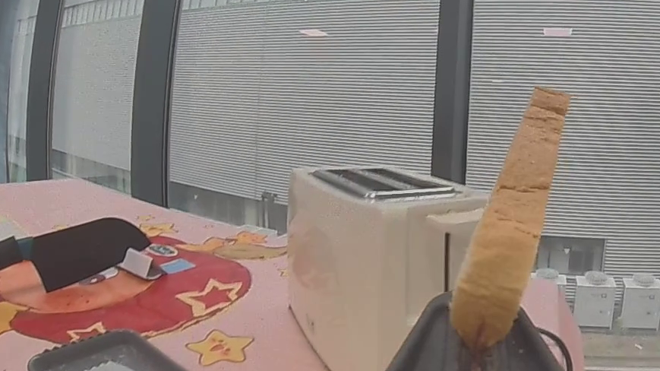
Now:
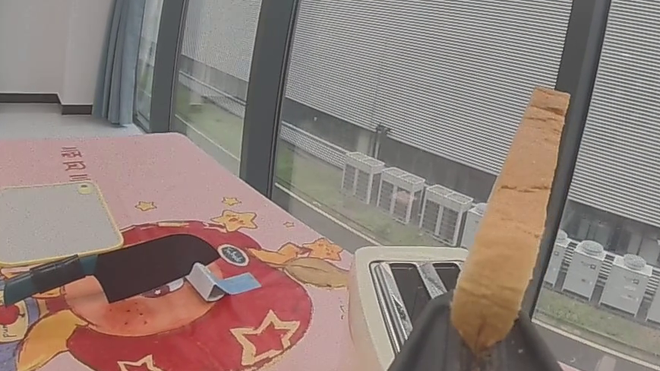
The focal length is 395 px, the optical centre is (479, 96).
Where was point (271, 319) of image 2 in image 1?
[213, 284]
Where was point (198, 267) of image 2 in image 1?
[132, 252]
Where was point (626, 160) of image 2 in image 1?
hidden
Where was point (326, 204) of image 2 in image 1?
hidden
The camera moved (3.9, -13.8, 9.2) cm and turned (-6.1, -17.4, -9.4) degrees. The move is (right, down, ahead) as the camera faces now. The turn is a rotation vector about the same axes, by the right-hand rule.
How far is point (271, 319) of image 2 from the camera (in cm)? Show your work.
Same point in image 1: (213, 284)
Lens distortion: too large to triangulate
Estimated depth ≈ 41.2 cm
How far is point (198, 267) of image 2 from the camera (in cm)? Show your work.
Same point in image 1: (132, 252)
Lens distortion: too large to triangulate
Estimated depth ≈ 42.4 cm
